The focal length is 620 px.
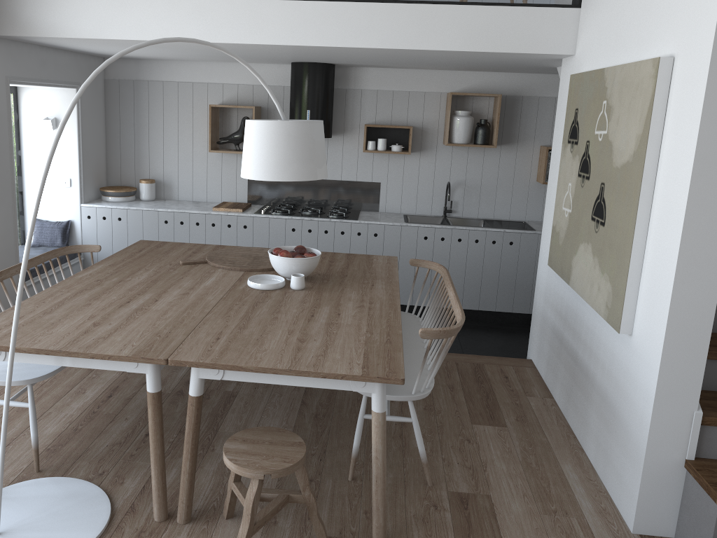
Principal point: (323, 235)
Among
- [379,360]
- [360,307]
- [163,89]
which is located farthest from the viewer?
[163,89]

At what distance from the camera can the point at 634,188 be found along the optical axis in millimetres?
2750

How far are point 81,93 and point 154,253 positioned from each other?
1.87 meters

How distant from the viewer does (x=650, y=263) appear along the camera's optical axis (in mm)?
2672

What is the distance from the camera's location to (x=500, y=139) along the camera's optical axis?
5959 millimetres

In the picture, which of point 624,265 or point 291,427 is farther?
point 291,427

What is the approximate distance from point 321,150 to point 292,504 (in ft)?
5.46

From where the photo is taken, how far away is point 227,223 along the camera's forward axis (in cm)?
582

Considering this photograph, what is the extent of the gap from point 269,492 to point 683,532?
174cm

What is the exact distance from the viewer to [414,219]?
6.08 m

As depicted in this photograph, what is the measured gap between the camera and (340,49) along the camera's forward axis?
14.0ft

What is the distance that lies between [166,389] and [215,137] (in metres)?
2.97

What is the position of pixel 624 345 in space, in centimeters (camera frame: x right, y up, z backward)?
(141, -51, -289)

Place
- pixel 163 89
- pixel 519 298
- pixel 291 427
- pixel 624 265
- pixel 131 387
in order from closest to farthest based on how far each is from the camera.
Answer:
pixel 624 265, pixel 291 427, pixel 131 387, pixel 519 298, pixel 163 89

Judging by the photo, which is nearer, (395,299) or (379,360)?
(379,360)

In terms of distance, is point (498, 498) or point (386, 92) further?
point (386, 92)

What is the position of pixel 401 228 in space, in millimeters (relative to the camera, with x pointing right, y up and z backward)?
(790, 78, -6207)

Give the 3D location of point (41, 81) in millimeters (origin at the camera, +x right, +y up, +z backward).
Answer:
(-2325, 1272, -5107)

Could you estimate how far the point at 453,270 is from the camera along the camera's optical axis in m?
5.68

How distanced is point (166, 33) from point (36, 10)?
0.94m

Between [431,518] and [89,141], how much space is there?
4817 mm

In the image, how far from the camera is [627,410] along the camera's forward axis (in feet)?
9.25

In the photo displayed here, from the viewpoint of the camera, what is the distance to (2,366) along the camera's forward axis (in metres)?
3.00
